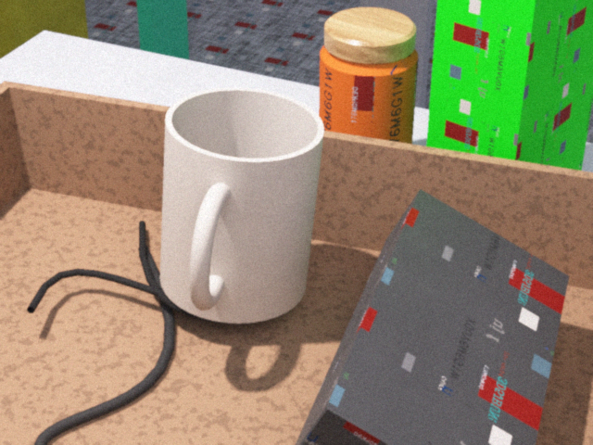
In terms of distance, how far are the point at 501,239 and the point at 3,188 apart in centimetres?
31.6

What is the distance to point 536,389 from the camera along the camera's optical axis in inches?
21.11

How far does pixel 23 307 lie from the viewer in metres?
0.65

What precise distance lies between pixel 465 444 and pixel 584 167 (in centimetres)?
34.8

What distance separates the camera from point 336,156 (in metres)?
0.67

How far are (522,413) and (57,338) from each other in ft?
0.83

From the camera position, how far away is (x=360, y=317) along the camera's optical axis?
1.765ft

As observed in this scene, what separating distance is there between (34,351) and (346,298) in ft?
0.57

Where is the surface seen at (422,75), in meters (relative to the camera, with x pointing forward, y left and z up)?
(2.399, -0.257, 0.301)

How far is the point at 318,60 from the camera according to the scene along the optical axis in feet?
9.92

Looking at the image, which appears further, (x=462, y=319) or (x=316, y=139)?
(x=316, y=139)

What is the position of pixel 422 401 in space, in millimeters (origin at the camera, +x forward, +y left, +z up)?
(499, -54, -76)

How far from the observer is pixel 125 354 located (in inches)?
24.34

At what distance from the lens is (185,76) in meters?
0.90

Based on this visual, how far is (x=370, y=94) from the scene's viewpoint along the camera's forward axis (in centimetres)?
70.1

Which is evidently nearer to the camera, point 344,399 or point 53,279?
point 344,399

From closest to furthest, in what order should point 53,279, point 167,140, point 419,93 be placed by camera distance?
point 167,140, point 53,279, point 419,93

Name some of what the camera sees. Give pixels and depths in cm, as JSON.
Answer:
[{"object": "jar", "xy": [369, 74], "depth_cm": 69.5}]
